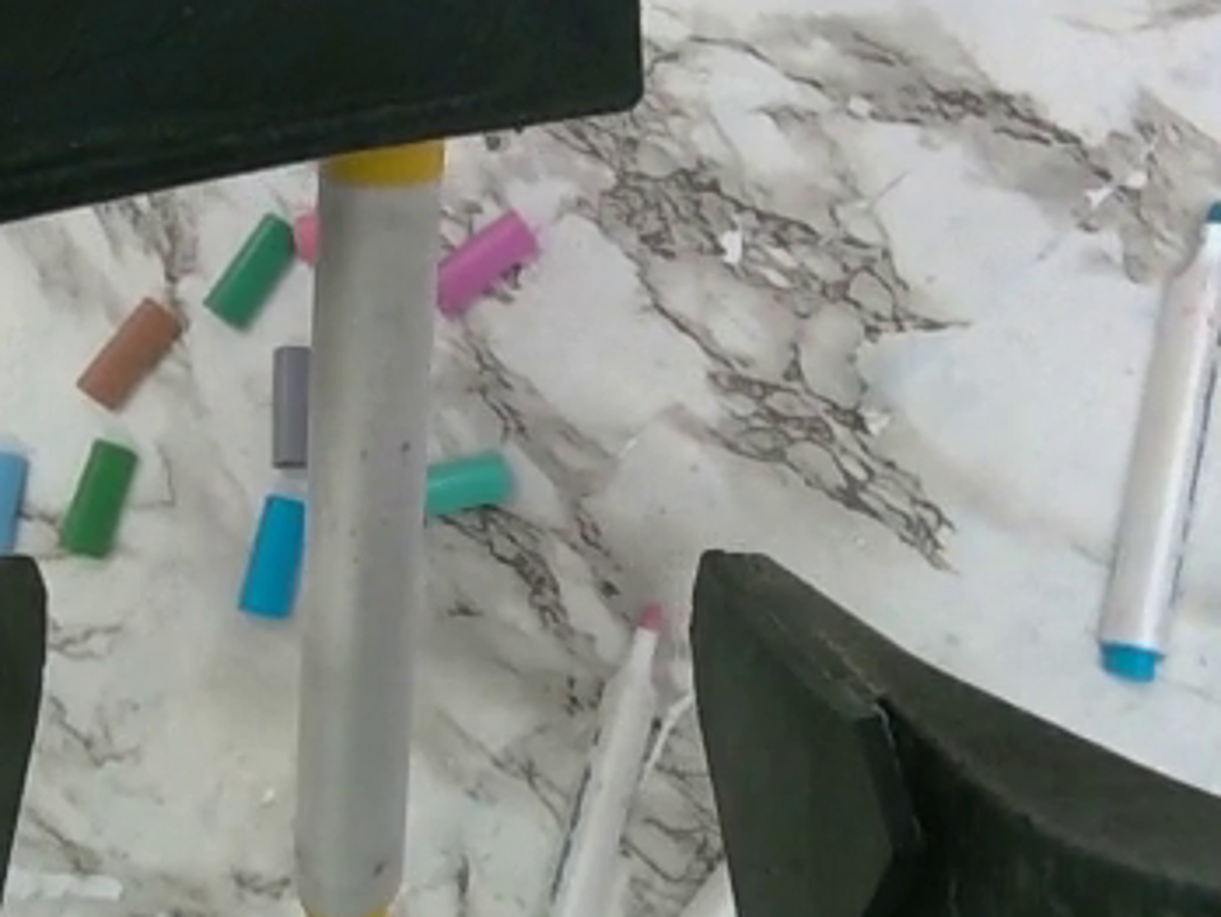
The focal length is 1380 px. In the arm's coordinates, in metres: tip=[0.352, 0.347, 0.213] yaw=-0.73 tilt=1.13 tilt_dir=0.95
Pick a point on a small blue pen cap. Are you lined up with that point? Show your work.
Small blue pen cap: pixel (274, 561)
Going straight down, the gripper lands at: (574, 671)
Gap right in the picture ≈ -0.074 m
Gap up in the picture ≈ 0.028 m
Picture right, in the arm's axes = (cos(yaw), sin(yaw)) = (cos(-0.73), sin(-0.73)) = (0.745, -0.667)
Picture up, in the arm's axes = (-sin(yaw), cos(yaw)) = (0.667, 0.745)
Move = gap right × picture right + gap up × picture up = -0.074 × (0.745, -0.667) + 0.028 × (0.667, 0.745) = (-0.036, 0.070) m
New position = tip + move = (0.352, 0.347) + (-0.036, 0.070) = (0.316, 0.417) m
Length of the move = √((-0.036)² + 0.070²) = 0.079 m
Lined up (within 0.02 m)? 0.079 ≥ 0.02, so no
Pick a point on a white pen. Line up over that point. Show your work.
White pen: pixel (1184, 365)
Going straight down, the gripper lands at: (574, 671)
Gap right in the picture ≈ 0.142 m
Gap up in the picture ≈ 0.064 m
Picture right, in the arm's axes = (cos(yaw), sin(yaw)) = (cos(-0.73), sin(-0.73)) = (0.745, -0.667)
Picture up, in the arm's axes = (-sin(yaw), cos(yaw)) = (0.667, 0.745)
Move = gap right × picture right + gap up × picture up = 0.142 × (0.745, -0.667) + 0.064 × (0.667, 0.745) = (0.148, -0.047) m
New position = tip + move = (0.352, 0.347) + (0.148, -0.047) = (0.500, 0.300) m
Length of the move = √(0.148² + (-0.047)²) = 0.155 m
Already lined up (within 0.02 m)? 0.155 ≥ 0.02, so no
